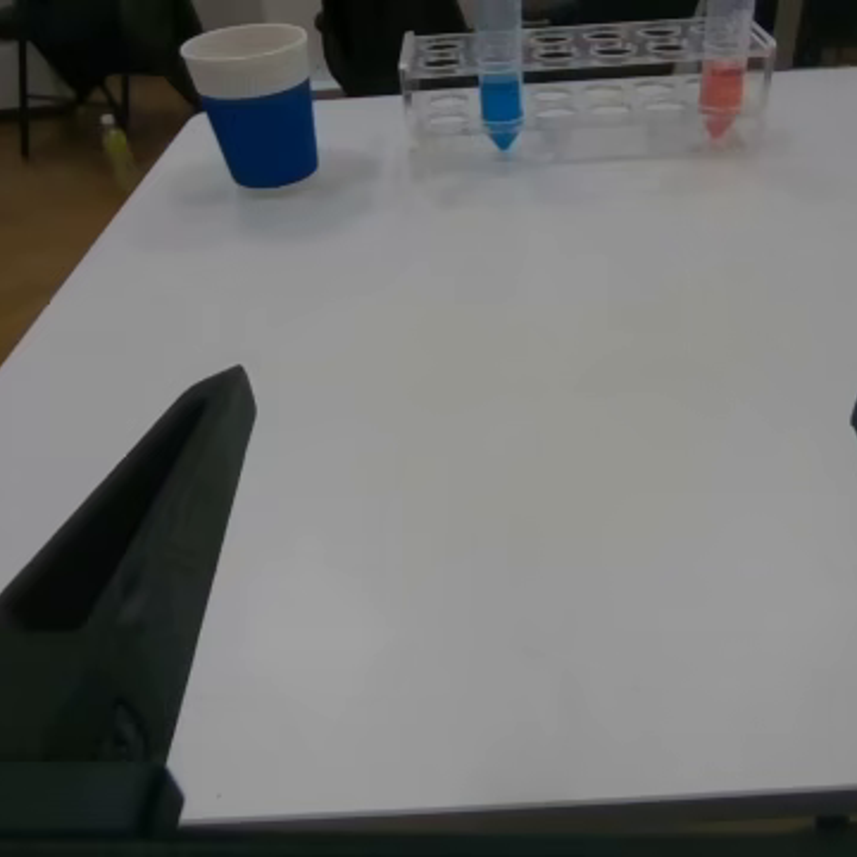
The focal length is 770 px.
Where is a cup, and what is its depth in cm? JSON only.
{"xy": [246, 60], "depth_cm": 44.2}
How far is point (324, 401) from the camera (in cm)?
35.0
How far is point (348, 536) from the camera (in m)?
0.292
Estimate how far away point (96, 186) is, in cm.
228.5
